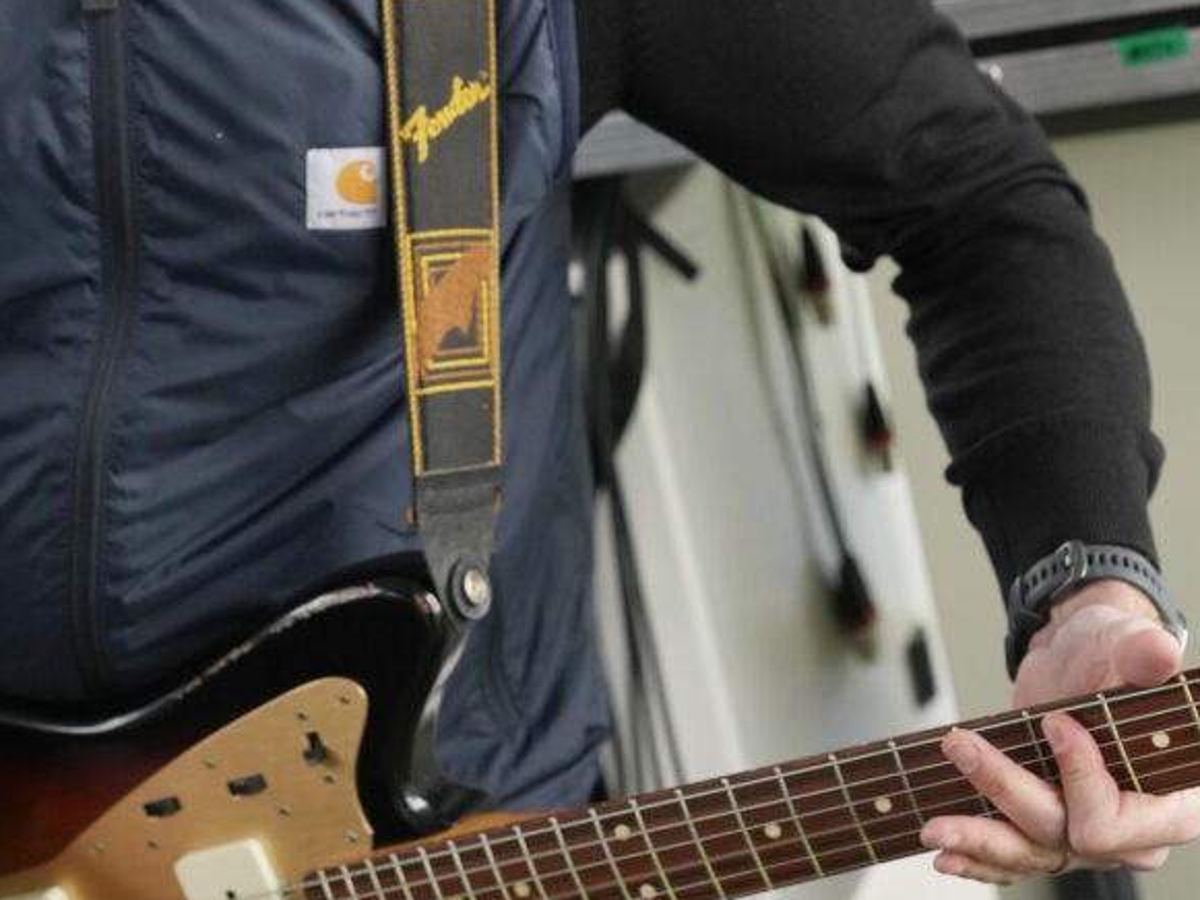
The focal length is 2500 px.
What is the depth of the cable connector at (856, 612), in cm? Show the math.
Opposite edges: (845, 553), (870, 659)
Actual size ≈ 9.8 cm
Size in the image = √((870 − 845)² + (659 − 553)²) = 109 px
Depth = focal length × actual size ÷ size in the image = 2500 × 9.8 ÷ 109 = 224.8 cm
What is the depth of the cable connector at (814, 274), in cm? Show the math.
Opposite edges: (807, 225), (819, 322)
Actual size ≈ 8.9 cm
Size in the image = √((819 − 807)² + (322 − 225)²) = 98 px
Depth = focal length × actual size ÷ size in the image = 2500 × 8.9 ÷ 98 = 227.0 cm
